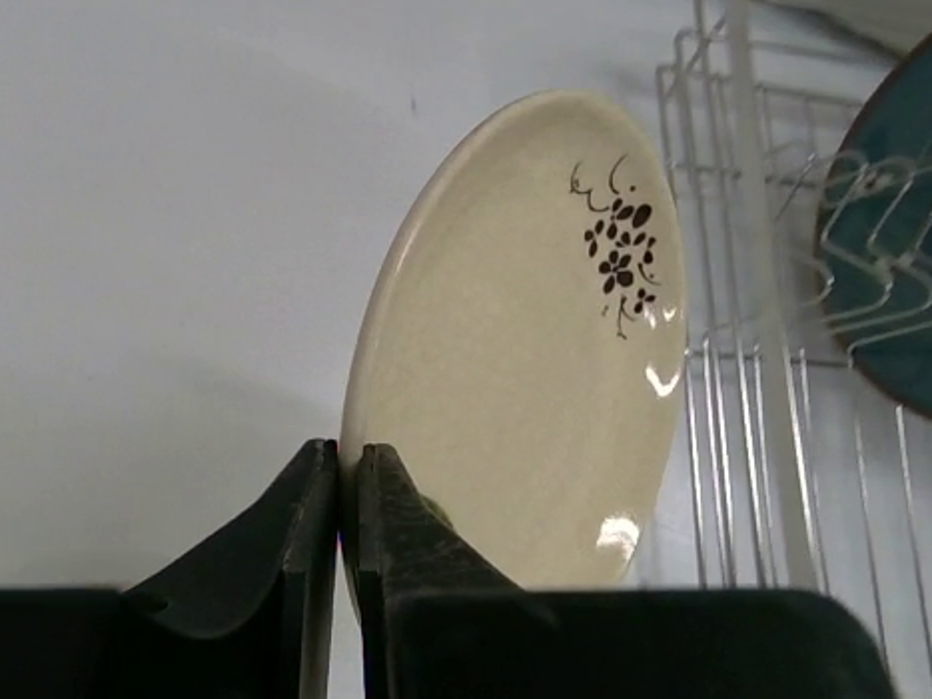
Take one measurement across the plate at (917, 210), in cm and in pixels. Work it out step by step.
Real size ≈ 18.3 cm
Edges: (914, 52), (914, 408)
Size in the image = 408 − 52 = 356 px
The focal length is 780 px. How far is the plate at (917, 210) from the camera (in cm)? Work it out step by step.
Depth = focal length × real size / size in the image = 780 × 18.3 / 356 = 40.1 cm
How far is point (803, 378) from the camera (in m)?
0.438
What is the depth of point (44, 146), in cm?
36.8
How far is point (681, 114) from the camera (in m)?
0.466
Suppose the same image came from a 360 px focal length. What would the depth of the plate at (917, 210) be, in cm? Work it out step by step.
Depth = focal length × real size / size in the image = 360 × 18.3 / 356 = 18.5 cm
